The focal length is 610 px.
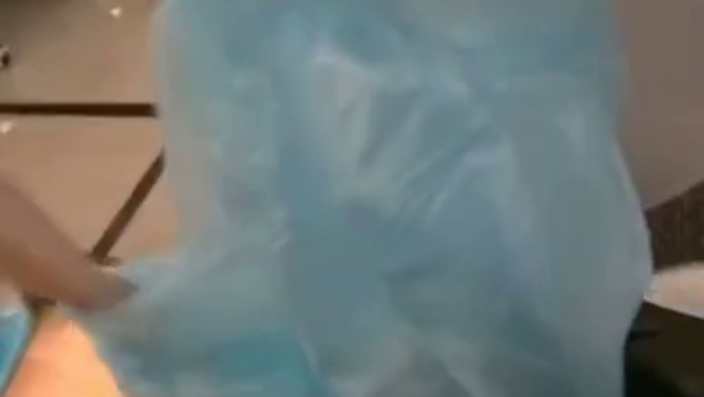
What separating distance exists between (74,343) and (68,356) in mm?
12

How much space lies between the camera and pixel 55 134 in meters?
2.444

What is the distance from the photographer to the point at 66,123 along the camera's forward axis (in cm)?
246.3

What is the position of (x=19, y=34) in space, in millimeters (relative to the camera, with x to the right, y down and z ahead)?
(-1520, -765, 3080)

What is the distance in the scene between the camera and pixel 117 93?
8.056 feet

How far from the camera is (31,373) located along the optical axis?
59.5cm

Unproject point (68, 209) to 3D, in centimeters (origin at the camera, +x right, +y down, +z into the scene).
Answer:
(-89.0, 3.4, 211.7)

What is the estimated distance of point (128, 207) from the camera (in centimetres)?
202.6

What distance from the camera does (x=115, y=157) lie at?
2208 millimetres

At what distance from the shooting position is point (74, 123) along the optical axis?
8.009 ft

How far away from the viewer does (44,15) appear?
10.190ft

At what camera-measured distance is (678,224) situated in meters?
0.620

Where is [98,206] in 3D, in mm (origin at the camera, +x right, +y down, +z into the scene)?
(-782, 22, 2070)
